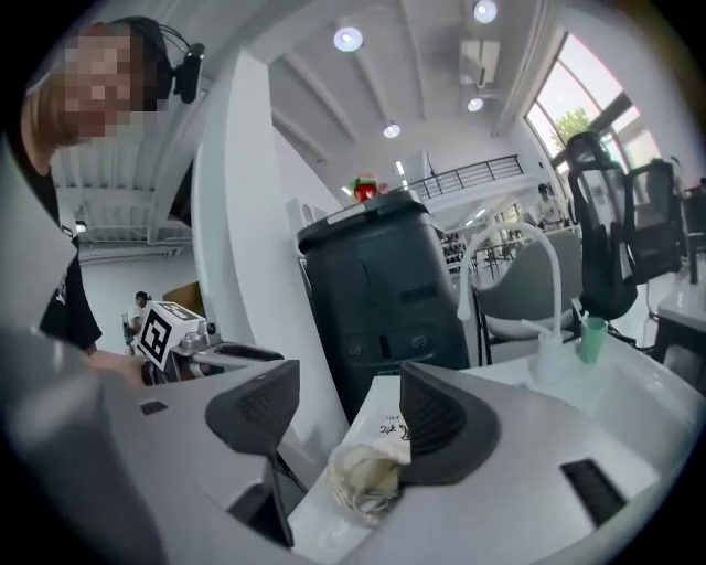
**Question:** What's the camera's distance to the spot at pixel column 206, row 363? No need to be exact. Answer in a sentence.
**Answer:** The estimated depth of the spot at pixel column 206, row 363 from the camera is 14 centimetres.

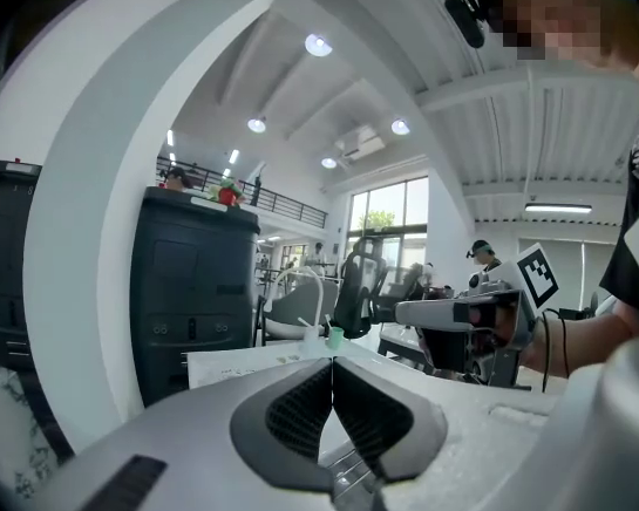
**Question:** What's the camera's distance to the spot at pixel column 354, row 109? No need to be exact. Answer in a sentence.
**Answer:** The estimated depth of the spot at pixel column 354, row 109 from the camera is 433 centimetres.

